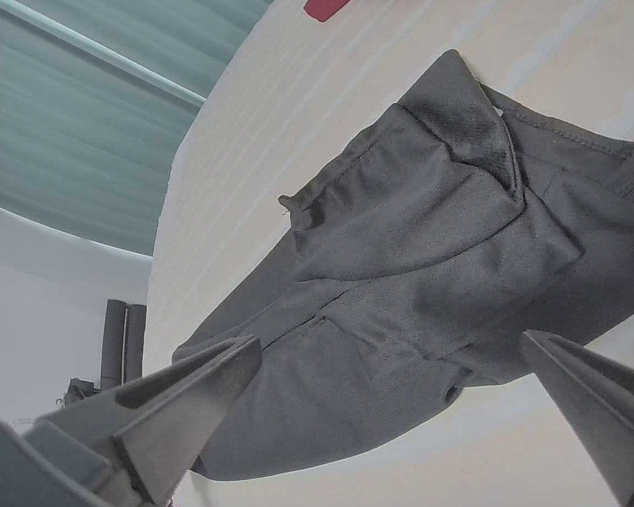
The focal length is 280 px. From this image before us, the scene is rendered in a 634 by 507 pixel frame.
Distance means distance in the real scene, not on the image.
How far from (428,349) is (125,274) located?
8.834 ft

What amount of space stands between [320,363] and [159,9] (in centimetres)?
173.2

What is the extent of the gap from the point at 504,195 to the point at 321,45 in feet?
1.302

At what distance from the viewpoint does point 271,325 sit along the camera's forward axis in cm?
28.9

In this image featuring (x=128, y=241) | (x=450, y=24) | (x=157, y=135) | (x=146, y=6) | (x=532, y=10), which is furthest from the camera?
(x=128, y=241)

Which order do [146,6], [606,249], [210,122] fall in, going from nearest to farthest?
[606,249]
[210,122]
[146,6]

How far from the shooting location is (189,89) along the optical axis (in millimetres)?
1442

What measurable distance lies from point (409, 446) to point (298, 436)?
112 mm

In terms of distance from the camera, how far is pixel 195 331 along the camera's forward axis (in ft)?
1.565

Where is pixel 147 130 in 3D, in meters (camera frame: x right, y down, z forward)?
(-1.113, -0.716, 1.618)

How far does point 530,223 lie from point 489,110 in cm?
7.5

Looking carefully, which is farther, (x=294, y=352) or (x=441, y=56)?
(x=294, y=352)

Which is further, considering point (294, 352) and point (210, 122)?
point (210, 122)

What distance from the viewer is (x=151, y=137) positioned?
5.455 ft

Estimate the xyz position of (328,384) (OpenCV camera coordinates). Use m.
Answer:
(0.006, 0.102, 0.219)

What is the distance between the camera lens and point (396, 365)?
6.77 inches

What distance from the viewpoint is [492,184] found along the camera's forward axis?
4.97 inches

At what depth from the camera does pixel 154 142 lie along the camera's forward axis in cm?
169.9

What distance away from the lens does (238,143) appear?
0.548m

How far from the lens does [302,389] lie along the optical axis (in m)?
0.243

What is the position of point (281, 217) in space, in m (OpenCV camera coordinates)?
(-0.041, -0.040, 0.332)

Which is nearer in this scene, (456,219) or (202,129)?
(456,219)

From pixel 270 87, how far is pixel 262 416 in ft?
1.717
